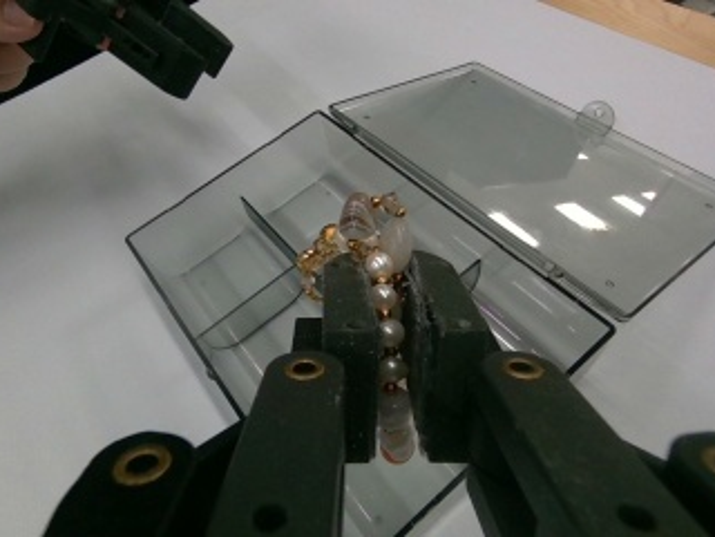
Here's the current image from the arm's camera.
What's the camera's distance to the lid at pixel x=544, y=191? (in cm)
26.5 cm
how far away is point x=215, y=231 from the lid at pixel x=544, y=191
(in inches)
7.1 in
